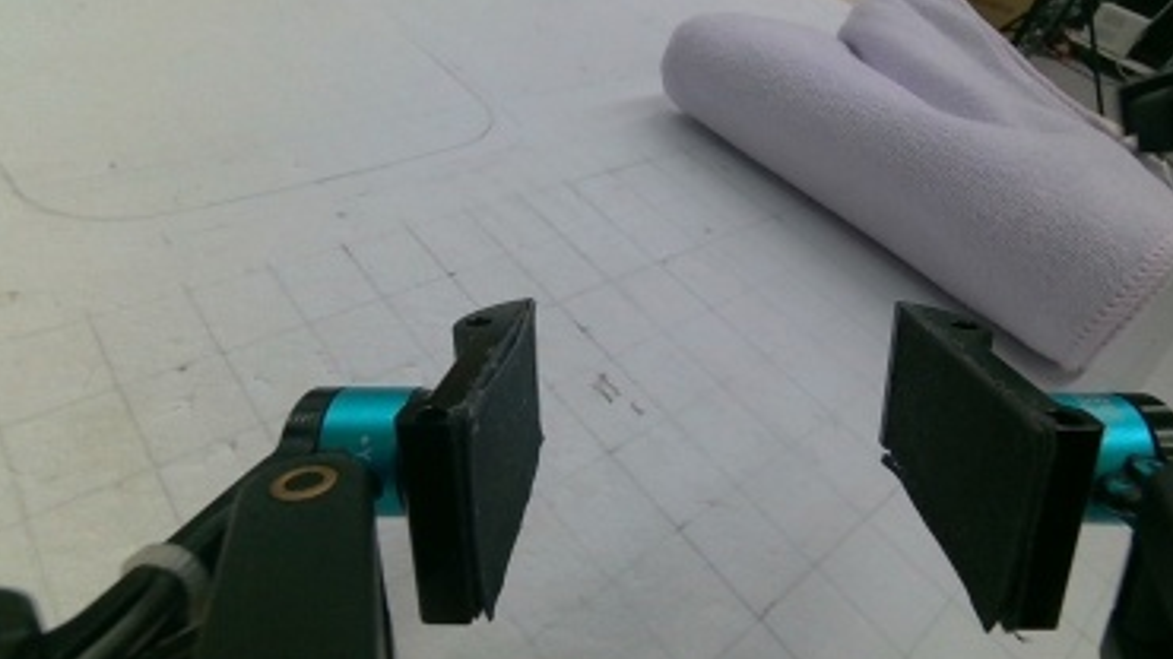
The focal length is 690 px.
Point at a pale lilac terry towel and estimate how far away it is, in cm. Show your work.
Location: (905, 121)
Edge pixels: (787, 23), (1161, 285)
Apparent size = sqrt((1161 - 787)**2 + (285 - 23)**2) = 457 px
True size ~ 15.4 cm
Distance from the camera = focal length * true size / apparent size = 690 * 15.4 / 457 = 23.3 cm
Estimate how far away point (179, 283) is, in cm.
16.9
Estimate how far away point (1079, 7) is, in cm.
262.1
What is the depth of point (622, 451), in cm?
16.1
